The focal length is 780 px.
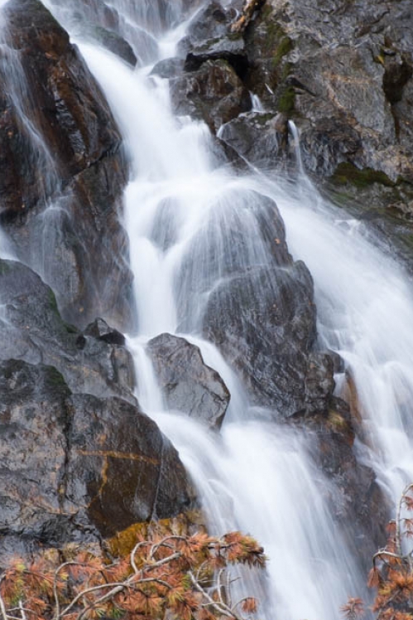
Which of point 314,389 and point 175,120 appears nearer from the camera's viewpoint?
point 314,389

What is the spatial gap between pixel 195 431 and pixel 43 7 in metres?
9.15

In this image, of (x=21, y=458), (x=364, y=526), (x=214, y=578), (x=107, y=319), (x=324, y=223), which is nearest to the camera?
(x=214, y=578)

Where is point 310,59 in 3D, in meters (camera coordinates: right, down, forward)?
(2.25, -5.41, 17.46)

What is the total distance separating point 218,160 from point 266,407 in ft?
20.7

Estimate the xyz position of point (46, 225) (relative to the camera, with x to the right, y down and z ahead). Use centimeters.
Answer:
(-254, -133, 1240)

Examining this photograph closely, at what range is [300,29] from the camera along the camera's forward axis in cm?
1811

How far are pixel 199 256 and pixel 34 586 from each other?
8.26 meters

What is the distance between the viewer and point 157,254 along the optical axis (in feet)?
42.6

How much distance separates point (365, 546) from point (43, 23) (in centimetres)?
1054

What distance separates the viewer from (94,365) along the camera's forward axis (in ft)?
33.1

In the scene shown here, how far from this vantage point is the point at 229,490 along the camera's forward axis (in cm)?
908

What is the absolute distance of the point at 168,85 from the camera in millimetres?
16905

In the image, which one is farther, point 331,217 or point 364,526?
point 331,217

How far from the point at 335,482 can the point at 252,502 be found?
139 cm

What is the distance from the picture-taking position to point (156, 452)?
869cm

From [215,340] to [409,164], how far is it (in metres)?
6.84

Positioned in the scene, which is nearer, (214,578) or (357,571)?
(214,578)

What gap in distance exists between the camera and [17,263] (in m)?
11.3

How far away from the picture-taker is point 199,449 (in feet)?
31.0

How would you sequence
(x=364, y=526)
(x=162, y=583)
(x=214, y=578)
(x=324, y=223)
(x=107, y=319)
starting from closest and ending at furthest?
(x=162, y=583) → (x=214, y=578) → (x=364, y=526) → (x=107, y=319) → (x=324, y=223)

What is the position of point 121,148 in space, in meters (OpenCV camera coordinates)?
(-1.59, -2.98, 14.66)

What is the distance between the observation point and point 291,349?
1142cm
